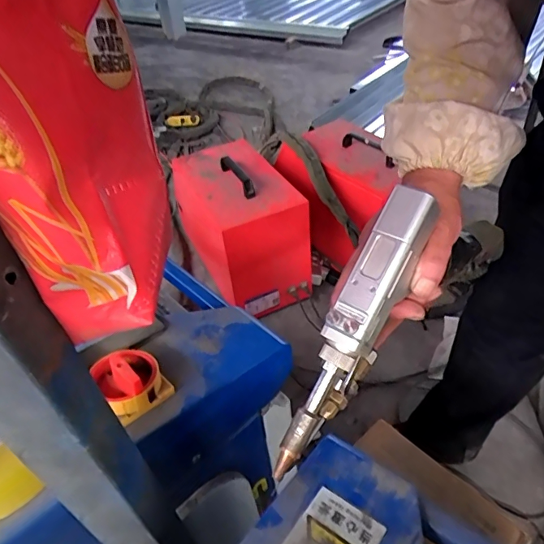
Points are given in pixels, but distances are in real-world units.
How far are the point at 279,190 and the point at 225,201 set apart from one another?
0.154 m

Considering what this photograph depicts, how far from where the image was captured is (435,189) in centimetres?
40.5

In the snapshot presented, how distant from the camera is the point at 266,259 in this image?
1.285 m

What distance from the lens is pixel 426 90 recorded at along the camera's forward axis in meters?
0.420

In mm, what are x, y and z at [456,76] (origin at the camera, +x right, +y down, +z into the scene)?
(164, -174, 408)

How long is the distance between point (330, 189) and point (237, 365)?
0.909 m

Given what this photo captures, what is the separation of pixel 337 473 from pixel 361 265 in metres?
0.172

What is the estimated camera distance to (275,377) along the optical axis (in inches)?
19.95

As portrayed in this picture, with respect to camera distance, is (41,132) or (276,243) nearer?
(41,132)

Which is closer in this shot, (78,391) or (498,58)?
(78,391)

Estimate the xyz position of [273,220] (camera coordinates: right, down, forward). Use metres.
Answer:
(0.003, -0.139, 1.237)

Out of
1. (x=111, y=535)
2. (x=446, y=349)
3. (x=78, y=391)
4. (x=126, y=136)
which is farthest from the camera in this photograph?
(x=446, y=349)

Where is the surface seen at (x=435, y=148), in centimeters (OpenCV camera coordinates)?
(14.3, -10.8, 40.1)

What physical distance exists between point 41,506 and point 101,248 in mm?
261

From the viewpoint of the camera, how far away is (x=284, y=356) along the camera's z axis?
50.5cm

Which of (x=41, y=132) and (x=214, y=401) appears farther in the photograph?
(x=214, y=401)

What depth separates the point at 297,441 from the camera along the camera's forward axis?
0.345 m

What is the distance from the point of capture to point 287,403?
0.553 metres

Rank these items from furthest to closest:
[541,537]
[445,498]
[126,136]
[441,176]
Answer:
1. [541,537]
2. [445,498]
3. [441,176]
4. [126,136]

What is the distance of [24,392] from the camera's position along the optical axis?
214 mm

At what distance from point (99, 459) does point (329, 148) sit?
126.5 cm

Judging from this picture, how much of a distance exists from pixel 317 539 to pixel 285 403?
22.4cm

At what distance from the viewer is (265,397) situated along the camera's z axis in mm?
510
